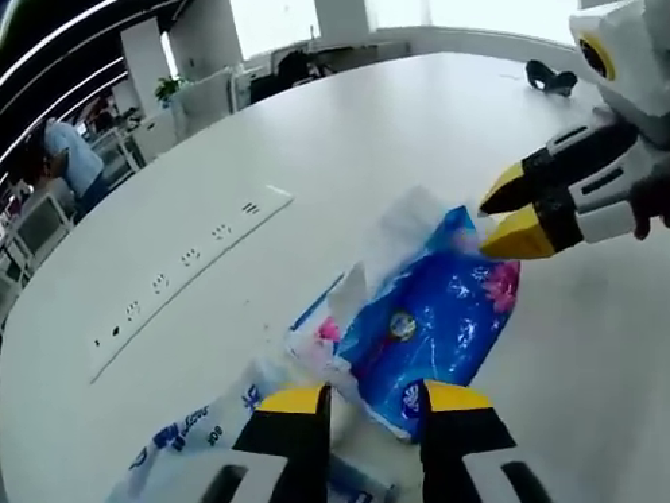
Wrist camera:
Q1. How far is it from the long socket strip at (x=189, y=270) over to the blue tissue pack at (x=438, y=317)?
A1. 227mm

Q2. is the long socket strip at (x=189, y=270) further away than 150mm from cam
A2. yes

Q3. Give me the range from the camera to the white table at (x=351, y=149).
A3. 365mm

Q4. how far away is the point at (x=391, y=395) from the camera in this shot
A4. 128mm

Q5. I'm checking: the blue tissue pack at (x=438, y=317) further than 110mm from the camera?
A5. yes

